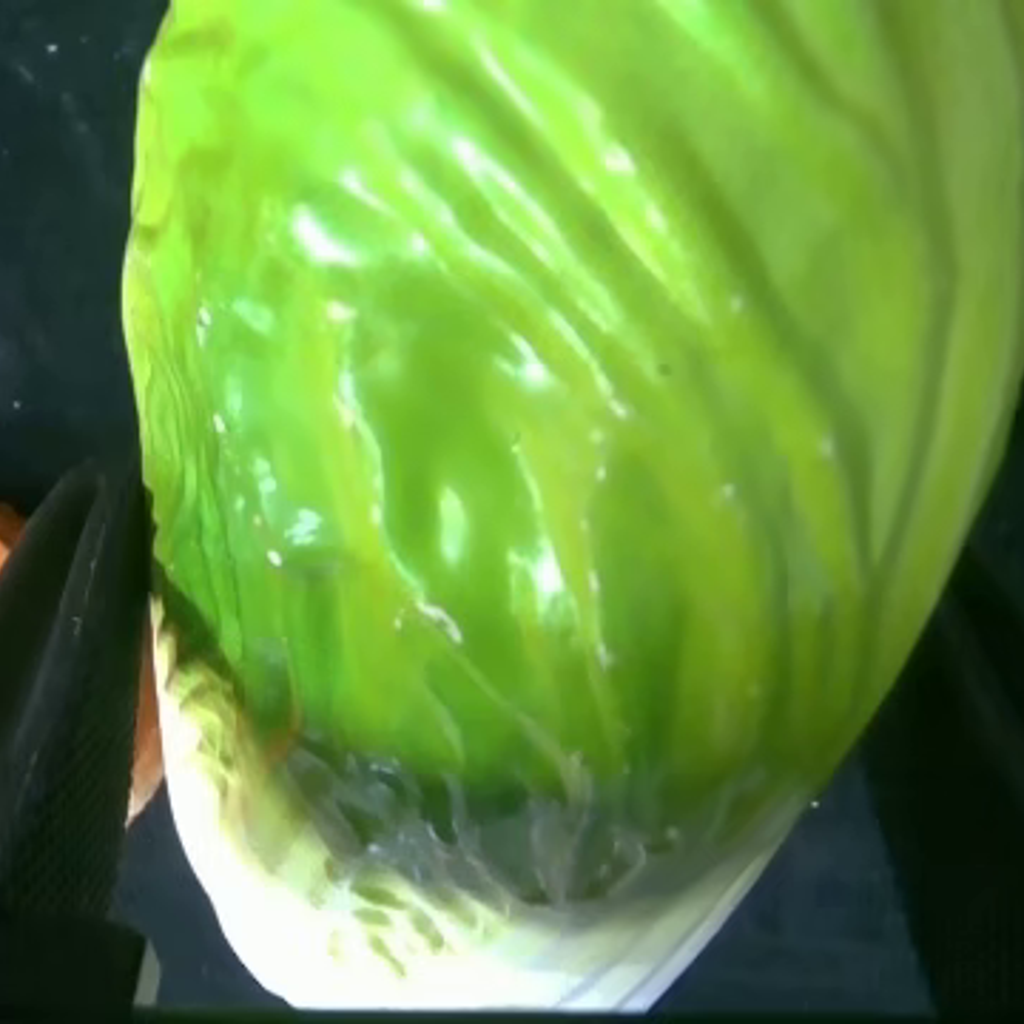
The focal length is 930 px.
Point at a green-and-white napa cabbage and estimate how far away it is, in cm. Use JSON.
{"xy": [595, 371], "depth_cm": 6.7}
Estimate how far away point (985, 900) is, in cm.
8.1
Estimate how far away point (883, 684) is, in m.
0.082
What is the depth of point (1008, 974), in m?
0.079
